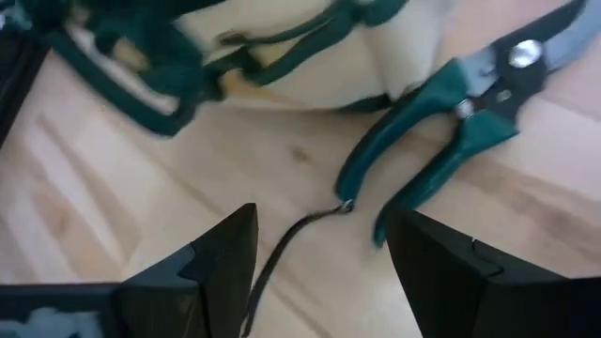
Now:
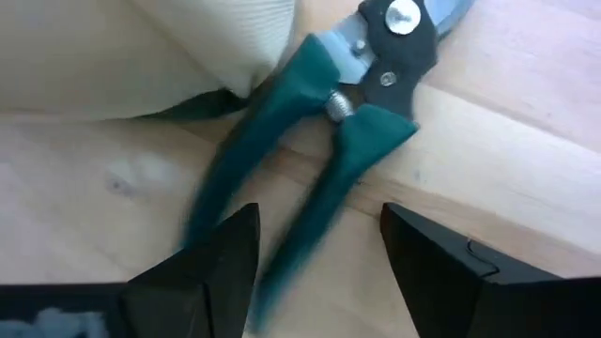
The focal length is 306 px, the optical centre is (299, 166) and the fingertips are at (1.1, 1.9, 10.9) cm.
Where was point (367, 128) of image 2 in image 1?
[481, 125]
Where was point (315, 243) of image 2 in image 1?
[427, 198]
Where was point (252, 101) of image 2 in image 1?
[397, 103]
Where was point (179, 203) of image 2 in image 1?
[337, 168]
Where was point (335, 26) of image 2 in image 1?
[471, 55]
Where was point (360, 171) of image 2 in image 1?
[471, 153]
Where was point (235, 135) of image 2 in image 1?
[380, 124]
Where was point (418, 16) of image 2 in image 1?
[536, 56]
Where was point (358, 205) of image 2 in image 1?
[469, 178]
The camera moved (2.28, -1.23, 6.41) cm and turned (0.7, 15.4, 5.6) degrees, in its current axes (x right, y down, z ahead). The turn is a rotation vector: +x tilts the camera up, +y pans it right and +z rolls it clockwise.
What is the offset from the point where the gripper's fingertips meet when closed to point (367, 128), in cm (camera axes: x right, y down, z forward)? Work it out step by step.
Same point in image 1: (481, 125)
Lens distortion: small, but the point shifts too little to triangulate reliably
Depth by eye ≈ 10.5 cm
Right of the camera = (x − centre x) × depth / focal length = (367 − 299) × 10.5 / 306 = 2.3 cm
Down from the camera = (y − centre y) × depth / focal length = (128 − 166) × 10.5 / 306 = -1.3 cm
Offset = (right, down, depth) − fingertips = (2.3, -1.3, 10.5) − (1.1, 1.9, 10.9) = (1.2, -3.2, -0.4) cm
Would closing now pinch that exact spot? no
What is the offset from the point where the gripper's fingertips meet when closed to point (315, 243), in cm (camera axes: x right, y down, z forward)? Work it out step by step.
Same point in image 1: (427, 198)
Lens distortion: small
Without the rotation = (427, 198) rotated by (-0.7, -15.4, -5.6) degrees = (341, 191)
Disparity in y = 191 − 243 = -52 px
Pixels from centre = 191 − 166 = 25 px
Depth = (focal length × move down − pixels from centre × move ahead) / disparity = (306 × (-1.23) − 25 × 6.41) / (-52) = (-376.38 − 160.25) / (-52) = -536.63 / (-52) = 10.3 cm
Right of the camera = (x − centre x) × depth / focal length = (315 − 299) × 10.3 / 306 = 0.5 cm
Down from the camera = (y − centre y) × depth / focal length = (243 − 166) × 10.3 / 306 = 2.6 cm
Offset = (right, down, depth) − fingertips = (0.5, 2.6, 10.3) − (1.1, 1.9, 10.9) = (-0.6, 0.7, -0.6) cm
Would closing now pinch that exact spot? yes
